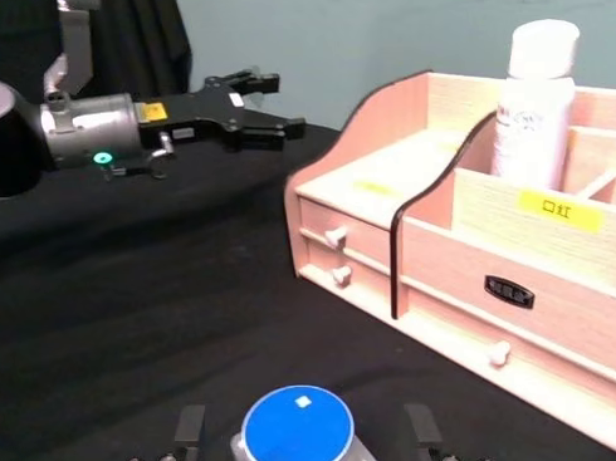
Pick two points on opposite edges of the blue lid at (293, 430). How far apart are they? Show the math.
Real size ~ 5.3 cm
Endpoints: (243, 430), (353, 430)
Size in the image = 353 - 243 = 110 px
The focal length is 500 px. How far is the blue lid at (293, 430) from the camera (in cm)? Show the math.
Depth = focal length * real size / size in the image = 500 * 5.3 / 110 = 24.1 cm
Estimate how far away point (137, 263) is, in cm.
50.3
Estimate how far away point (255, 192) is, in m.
0.610
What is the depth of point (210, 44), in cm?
96.0
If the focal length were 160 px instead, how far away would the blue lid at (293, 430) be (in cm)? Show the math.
Depth = focal length * real size / size in the image = 160 * 5.3 / 110 = 7.7 cm
